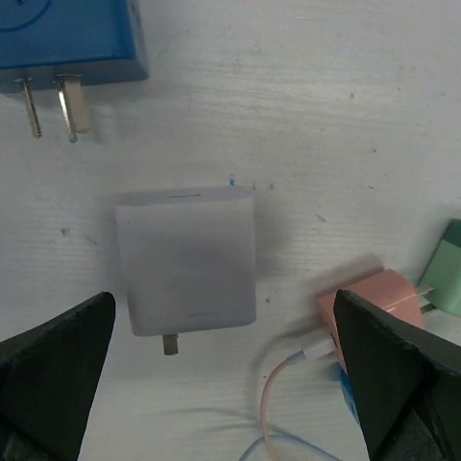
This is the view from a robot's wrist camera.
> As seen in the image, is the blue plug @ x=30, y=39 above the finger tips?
Yes.
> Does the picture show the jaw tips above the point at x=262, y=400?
Yes.
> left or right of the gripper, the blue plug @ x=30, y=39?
From what I can see, left.
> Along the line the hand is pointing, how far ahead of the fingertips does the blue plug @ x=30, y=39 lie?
Around 19 mm forward.
